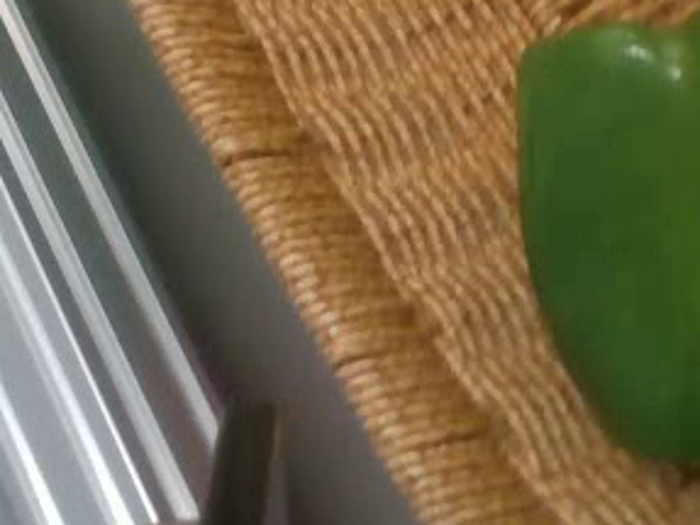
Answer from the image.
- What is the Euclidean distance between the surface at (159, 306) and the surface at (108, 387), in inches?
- About 1.7 inches
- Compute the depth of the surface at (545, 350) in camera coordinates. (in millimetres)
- About 288 millimetres
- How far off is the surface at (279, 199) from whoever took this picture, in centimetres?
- About 27.7 centimetres
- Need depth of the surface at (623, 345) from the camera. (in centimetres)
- About 23.9 centimetres
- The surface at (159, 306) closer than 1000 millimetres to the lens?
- Yes
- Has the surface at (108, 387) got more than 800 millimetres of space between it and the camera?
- No
